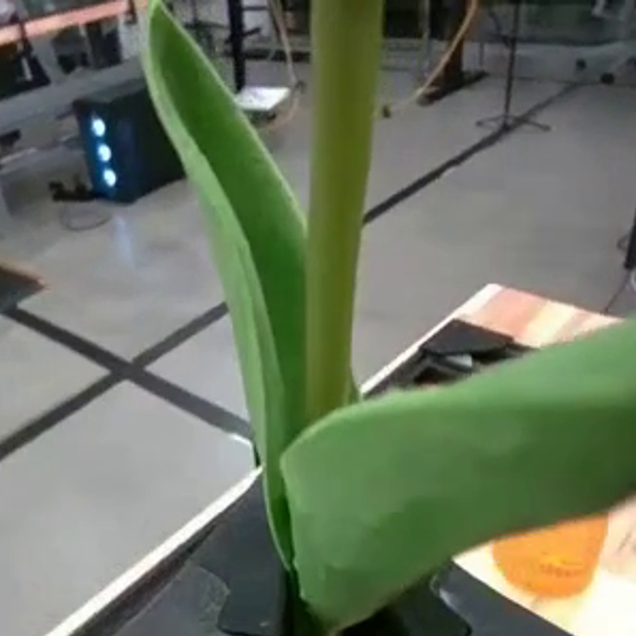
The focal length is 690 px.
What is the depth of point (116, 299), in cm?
265.8
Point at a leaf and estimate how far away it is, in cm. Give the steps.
Pixel: (442, 468)
Endpoints: (512, 364), (581, 515)
Size in pixels = √((581 - 512)² + (515 - 364)²) = 166 px
Actual size ≈ 1.3 cm
Distance from the camera = focal length × actual size / size in pixels = 690 × 1.3 / 166 = 5.4 cm
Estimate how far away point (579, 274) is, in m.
2.443
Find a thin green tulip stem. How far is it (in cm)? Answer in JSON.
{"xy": [334, 216], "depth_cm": 6.7}
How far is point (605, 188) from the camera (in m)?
2.996
